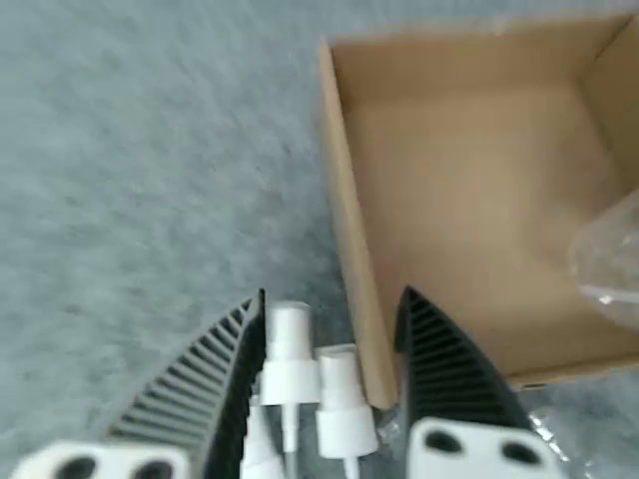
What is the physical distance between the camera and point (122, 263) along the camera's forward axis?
25.6 cm

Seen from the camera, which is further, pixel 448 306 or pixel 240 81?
pixel 240 81

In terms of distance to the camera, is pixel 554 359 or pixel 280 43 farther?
pixel 280 43

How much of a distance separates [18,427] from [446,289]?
0.231m

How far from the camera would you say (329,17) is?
0.346m

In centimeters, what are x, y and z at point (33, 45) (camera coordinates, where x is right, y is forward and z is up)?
(-22.0, 34.6, 15.3)

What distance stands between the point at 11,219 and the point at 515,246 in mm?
297

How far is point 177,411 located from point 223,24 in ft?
1.091

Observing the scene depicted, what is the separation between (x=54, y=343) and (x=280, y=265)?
0.126m

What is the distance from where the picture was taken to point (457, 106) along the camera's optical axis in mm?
290

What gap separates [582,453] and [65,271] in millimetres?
279

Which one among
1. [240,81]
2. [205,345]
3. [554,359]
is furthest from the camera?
[240,81]

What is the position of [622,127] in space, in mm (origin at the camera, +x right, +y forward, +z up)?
(175, 261, 67)

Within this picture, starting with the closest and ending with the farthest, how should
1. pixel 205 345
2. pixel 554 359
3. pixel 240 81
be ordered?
pixel 205 345 < pixel 554 359 < pixel 240 81

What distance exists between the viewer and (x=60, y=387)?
0.758 ft

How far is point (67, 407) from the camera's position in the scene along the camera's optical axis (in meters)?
0.227

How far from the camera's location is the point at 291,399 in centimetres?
19.2

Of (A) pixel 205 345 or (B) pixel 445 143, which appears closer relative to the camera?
(A) pixel 205 345

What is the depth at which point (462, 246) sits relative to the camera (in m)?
0.253

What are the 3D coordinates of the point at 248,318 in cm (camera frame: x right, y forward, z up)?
(-1.8, 11.7, -2.0)

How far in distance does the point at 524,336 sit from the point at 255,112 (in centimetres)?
21.8

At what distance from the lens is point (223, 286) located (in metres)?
0.248

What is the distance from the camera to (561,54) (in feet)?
0.876
